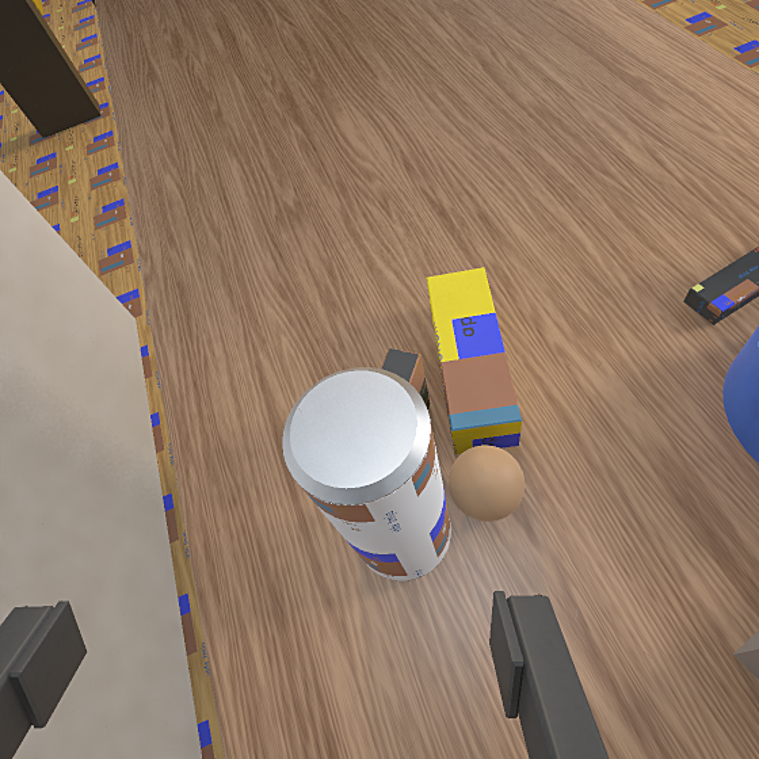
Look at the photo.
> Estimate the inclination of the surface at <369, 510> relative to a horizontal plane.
90 deg
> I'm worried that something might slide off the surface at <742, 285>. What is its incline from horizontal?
0 deg
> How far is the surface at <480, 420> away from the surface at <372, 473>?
5.0 inches
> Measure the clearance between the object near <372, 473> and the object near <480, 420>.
1.1 inches
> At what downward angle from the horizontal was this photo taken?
57 deg
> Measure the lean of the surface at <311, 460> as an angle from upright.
90 deg
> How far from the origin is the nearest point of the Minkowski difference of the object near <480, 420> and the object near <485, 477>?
0.3 inches
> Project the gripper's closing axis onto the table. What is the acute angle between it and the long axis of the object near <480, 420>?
87 deg
